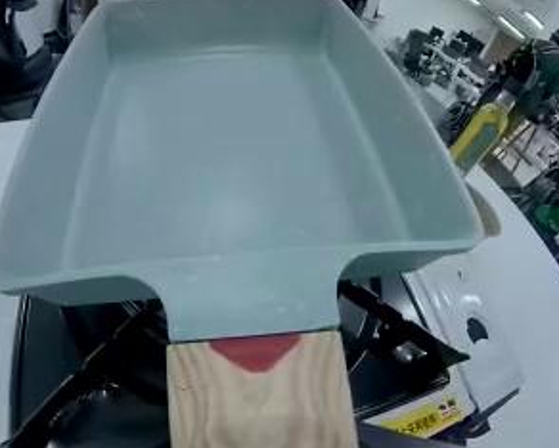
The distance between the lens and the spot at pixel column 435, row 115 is 3.741m.
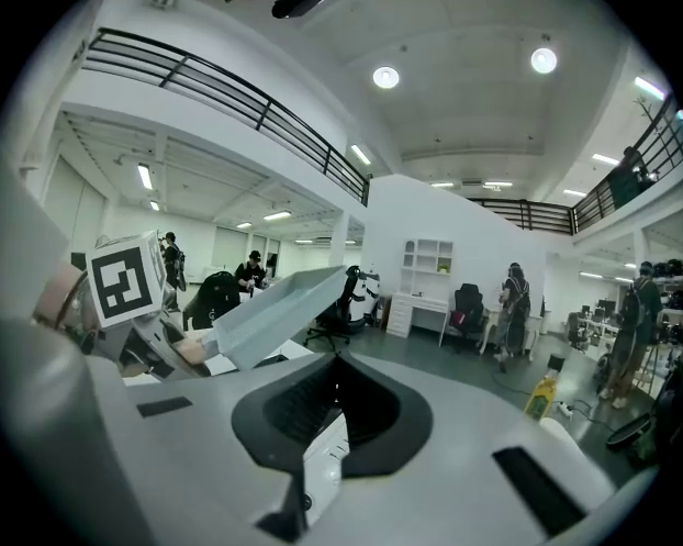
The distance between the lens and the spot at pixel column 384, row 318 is 3.226m.
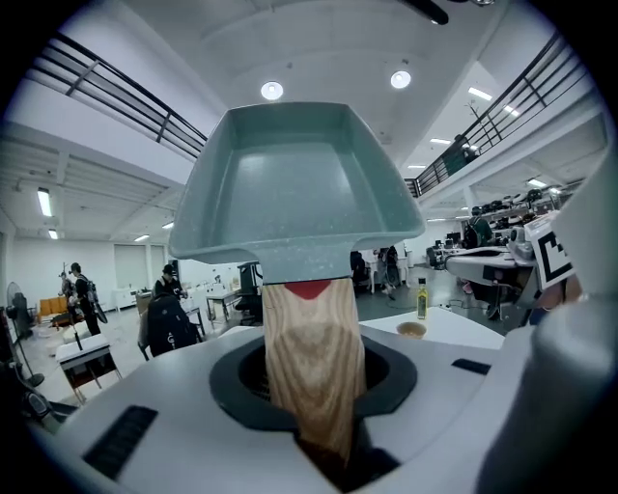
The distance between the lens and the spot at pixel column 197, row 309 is 1.891m.
